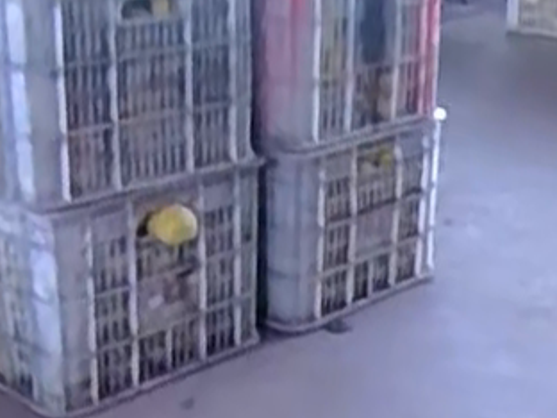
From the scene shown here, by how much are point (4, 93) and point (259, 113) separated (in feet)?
1.062

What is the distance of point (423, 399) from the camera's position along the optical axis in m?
1.503

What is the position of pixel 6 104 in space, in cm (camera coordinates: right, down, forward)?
(-29.2, -11.3, 139.0)

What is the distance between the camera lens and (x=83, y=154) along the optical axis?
4.578 feet

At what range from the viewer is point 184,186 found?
4.898 feet

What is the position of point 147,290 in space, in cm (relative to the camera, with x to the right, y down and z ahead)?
(-15.7, 9.8, 153.2)

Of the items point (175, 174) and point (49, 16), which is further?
point (175, 174)

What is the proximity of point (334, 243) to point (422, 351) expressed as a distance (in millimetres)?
197

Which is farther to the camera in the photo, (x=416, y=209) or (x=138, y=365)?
(x=416, y=209)

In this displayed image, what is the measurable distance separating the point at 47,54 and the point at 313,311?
575mm

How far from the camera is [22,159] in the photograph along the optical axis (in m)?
1.403

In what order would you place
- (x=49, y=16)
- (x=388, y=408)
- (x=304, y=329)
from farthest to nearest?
(x=304, y=329) → (x=388, y=408) → (x=49, y=16)

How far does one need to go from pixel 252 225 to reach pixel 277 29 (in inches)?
9.98

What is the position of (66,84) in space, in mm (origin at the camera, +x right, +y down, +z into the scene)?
(-225, -133, 1368)

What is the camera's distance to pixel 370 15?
5.326 ft

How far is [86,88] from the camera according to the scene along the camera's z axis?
137.8 centimetres

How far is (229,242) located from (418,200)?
0.362 metres

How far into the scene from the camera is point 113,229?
1.459 metres

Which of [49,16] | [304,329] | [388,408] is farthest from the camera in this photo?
[304,329]

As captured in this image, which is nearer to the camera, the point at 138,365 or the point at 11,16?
the point at 11,16

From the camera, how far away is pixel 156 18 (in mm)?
1404

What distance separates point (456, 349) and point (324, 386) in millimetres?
216

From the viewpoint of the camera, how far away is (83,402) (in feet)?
4.998
